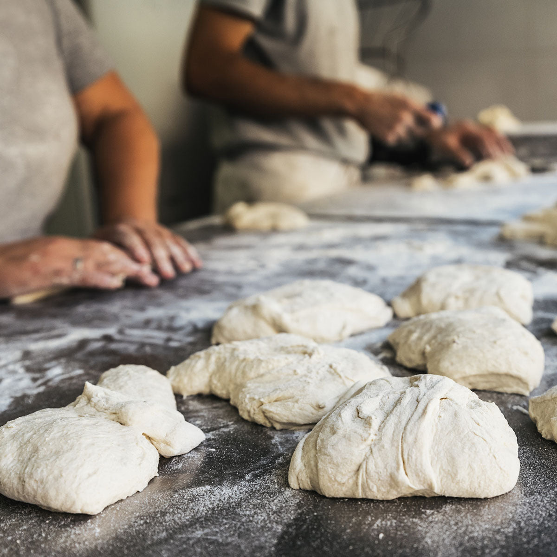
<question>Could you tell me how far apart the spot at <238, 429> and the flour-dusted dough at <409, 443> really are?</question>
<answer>14.6 centimeters</answer>
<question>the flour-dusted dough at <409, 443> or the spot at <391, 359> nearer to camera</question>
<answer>The flour-dusted dough at <409, 443></answer>
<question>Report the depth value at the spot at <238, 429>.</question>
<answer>76.0 centimeters</answer>
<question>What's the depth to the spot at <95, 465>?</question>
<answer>70.1 centimeters</answer>
